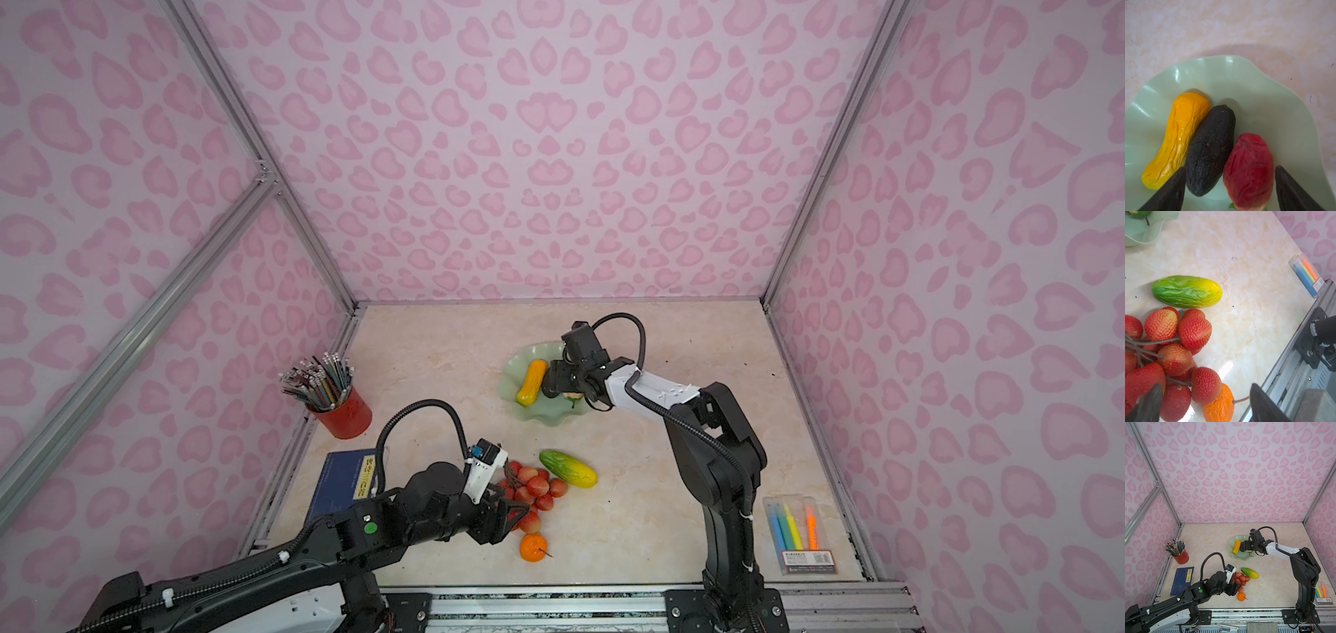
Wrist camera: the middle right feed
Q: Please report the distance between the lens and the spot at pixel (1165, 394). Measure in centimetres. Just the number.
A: 13.4
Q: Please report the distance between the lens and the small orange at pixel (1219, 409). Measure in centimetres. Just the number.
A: 15.9
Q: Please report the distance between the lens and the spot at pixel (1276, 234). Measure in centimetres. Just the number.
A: 50.6
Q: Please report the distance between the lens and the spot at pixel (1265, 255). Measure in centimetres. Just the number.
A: 42.1
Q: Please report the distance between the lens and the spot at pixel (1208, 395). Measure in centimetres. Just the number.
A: 14.5
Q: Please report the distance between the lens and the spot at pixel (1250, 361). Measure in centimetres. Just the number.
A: 26.1
